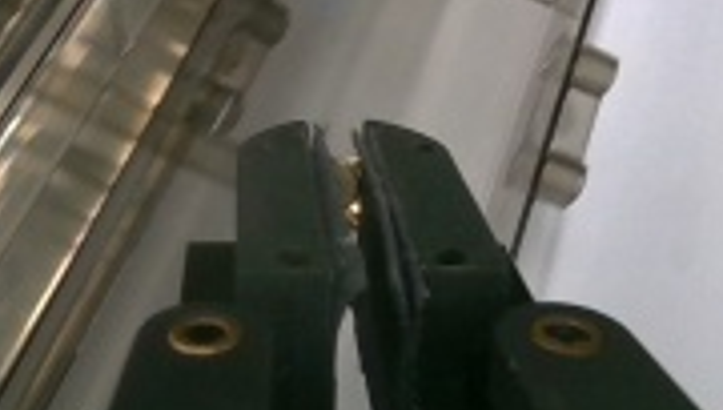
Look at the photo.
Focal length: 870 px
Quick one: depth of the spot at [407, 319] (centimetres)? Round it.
It's 8cm away.
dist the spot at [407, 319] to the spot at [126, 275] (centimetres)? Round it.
Best guess: 12cm.
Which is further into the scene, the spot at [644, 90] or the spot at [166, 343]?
The more distant is the spot at [644, 90].
